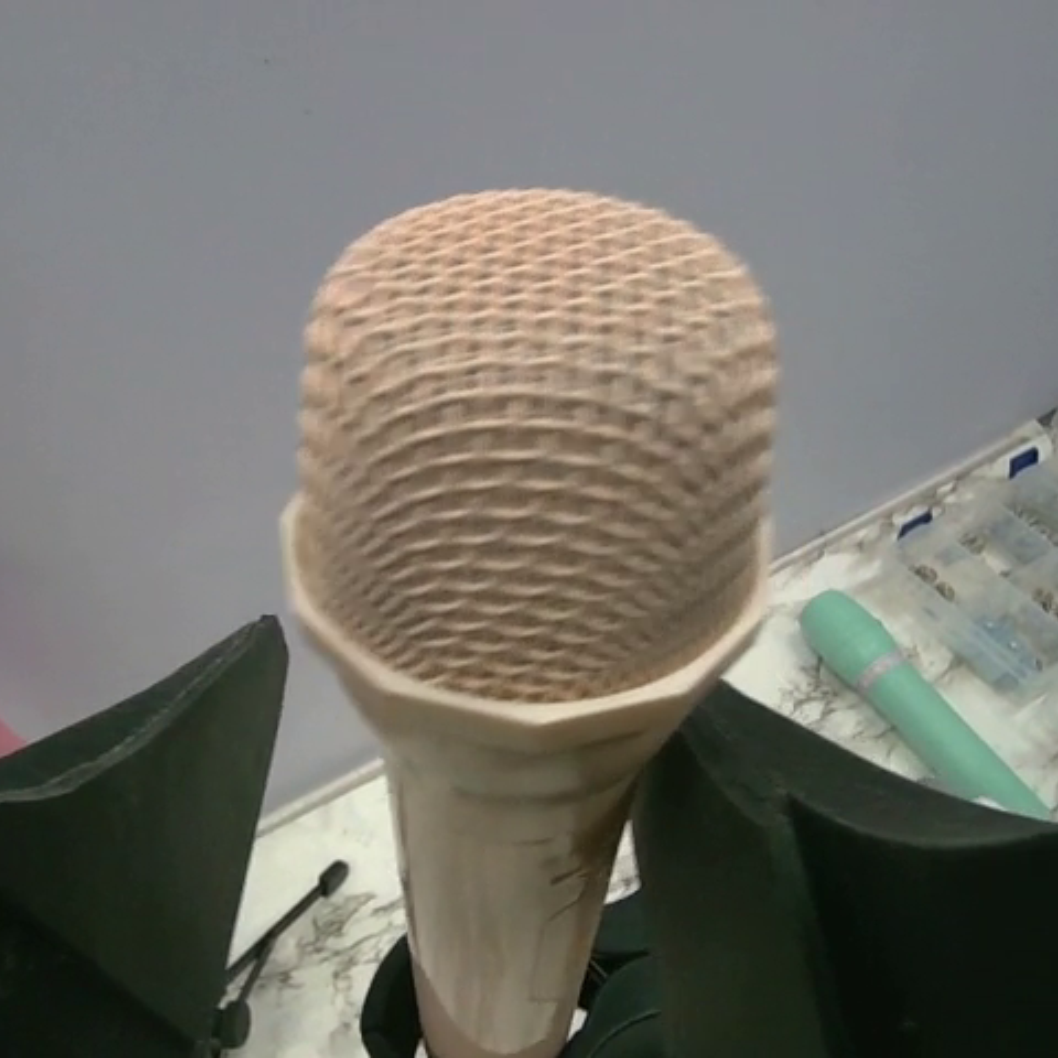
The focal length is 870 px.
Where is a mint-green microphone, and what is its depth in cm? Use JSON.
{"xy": [854, 644], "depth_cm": 56.8}
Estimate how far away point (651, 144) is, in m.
0.391
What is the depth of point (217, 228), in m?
0.325
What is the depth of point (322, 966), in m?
0.500
